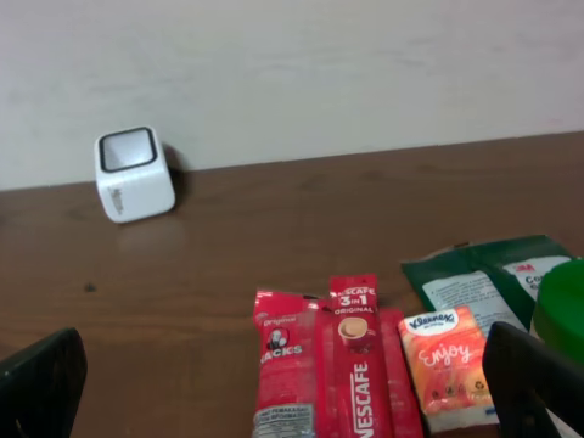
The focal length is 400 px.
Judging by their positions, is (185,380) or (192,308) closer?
(185,380)

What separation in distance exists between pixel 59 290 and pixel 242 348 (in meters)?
0.224

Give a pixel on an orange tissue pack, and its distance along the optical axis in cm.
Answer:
(447, 364), 24.5 cm

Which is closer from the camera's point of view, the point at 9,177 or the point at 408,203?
the point at 408,203

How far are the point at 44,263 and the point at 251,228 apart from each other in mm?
244

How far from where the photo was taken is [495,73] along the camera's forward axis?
0.559 metres

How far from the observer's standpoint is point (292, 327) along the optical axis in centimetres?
27.5

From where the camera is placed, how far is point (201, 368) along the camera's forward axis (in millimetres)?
300

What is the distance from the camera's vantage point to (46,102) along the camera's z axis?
1.877 ft

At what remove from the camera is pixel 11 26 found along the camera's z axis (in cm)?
51.7

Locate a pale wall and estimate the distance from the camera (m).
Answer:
(381,61), 0.549 m

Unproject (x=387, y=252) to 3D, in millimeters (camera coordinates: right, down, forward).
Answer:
(95, 33, 397)

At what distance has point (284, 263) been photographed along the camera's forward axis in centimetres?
39.9

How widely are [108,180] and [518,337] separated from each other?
0.488 meters

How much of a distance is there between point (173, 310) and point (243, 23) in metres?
0.384

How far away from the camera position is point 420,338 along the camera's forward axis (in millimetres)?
266

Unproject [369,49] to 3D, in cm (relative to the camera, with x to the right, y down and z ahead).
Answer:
(10.5, -23.2, 54.0)

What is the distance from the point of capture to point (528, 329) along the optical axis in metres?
0.285

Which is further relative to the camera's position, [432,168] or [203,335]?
[432,168]
